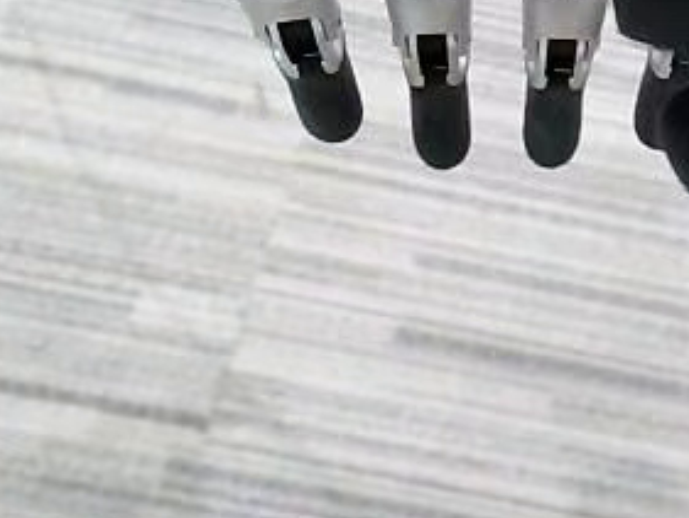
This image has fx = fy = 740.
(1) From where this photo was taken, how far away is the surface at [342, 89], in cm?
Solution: 17.8 cm
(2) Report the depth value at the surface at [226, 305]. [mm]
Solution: 588 mm
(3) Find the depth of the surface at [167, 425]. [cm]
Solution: 55.3 cm
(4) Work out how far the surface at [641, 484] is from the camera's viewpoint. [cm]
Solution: 48.3 cm
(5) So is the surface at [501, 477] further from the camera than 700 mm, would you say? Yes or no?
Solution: no
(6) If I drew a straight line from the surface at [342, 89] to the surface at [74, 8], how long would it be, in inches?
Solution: 24.5 in
